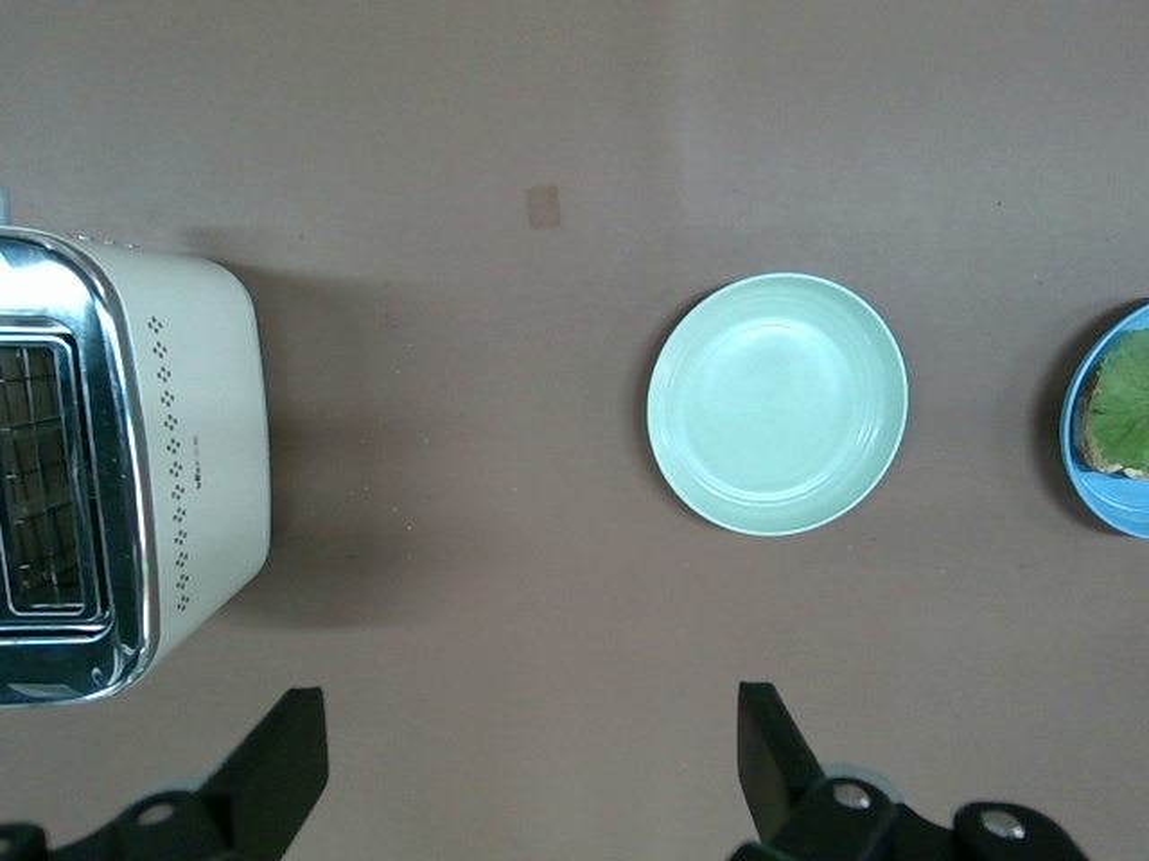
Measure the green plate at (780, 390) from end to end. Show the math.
True size ≈ 19.9 cm
Edge pixels: (682, 499), (871, 310)
Size in the image = √((871 - 682)² + (499 - 310)²) = 267 px
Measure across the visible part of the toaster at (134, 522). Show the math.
True size ≈ 23.9 cm
Edge pixels: (134, 248), (134, 682)
Size in the image = 682 - 248 = 434 px
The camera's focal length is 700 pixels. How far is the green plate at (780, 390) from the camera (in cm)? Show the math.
Distance = focal length × true size / size in the image = 700 × 19.9 / 267 = 52.2 cm
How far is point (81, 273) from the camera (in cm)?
33.1
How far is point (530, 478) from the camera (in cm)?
54.4
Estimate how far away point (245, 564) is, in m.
0.482
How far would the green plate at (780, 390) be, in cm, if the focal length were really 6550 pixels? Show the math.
Distance = focal length × true size / size in the image = 6550 × 19.9 / 267 = 488.2 cm
